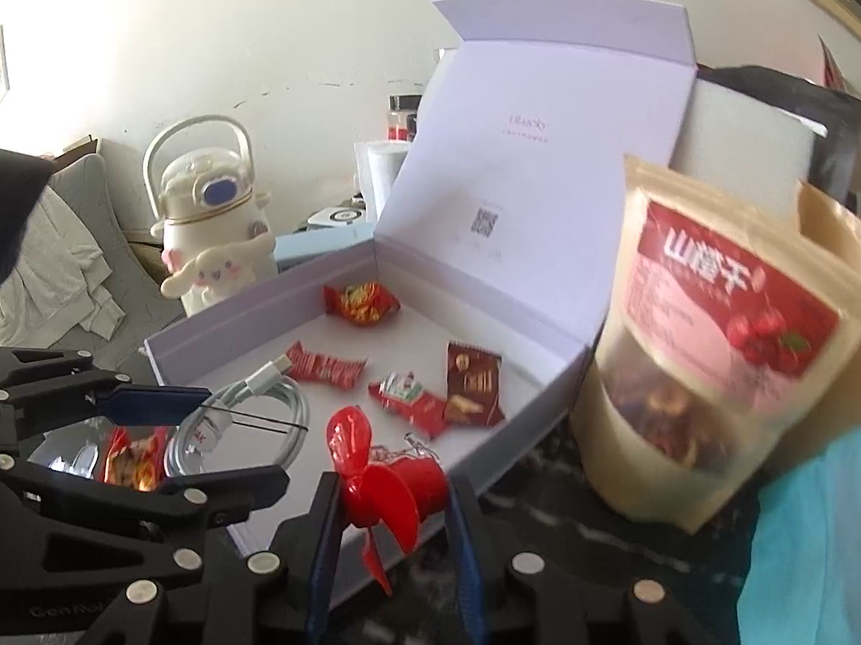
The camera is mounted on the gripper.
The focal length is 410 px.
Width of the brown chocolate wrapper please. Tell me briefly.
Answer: 0.035 m, roughly.
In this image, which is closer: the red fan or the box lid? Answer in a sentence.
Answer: That's the red fan.
